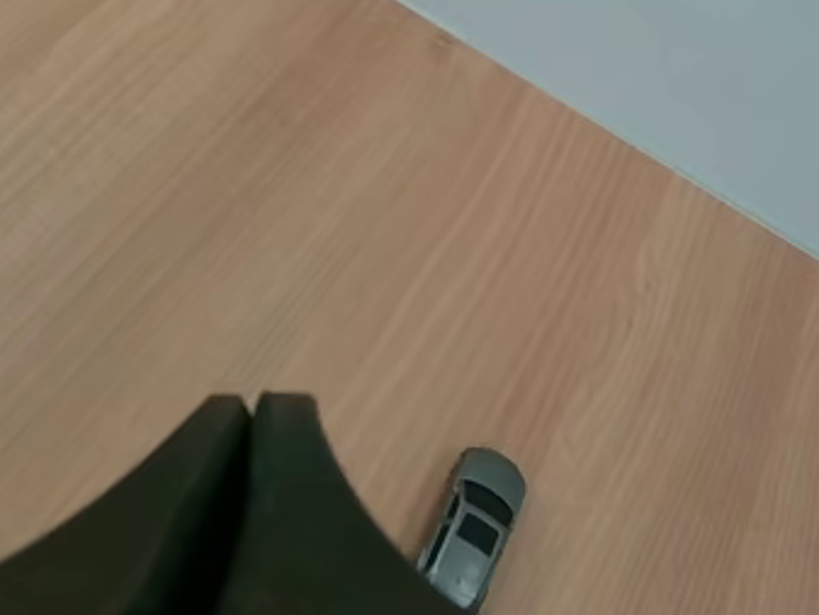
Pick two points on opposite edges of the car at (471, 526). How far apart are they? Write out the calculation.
Real size ≈ 2.3 cm
Endpoints: (443, 515), (506, 541)
Size in the image = √((506 − 443)² + (541 − 515)²) = 68 px
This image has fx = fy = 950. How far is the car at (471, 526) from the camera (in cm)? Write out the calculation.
Distance = focal length × real size / size in the image = 950 × 2.3 / 68 = 32.1 cm
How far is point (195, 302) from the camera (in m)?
0.363
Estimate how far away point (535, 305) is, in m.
0.402
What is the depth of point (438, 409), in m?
0.364
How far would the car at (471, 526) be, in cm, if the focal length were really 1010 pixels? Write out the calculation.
Distance = focal length × real size / size in the image = 1010 × 2.3 / 68 = 34.2 cm
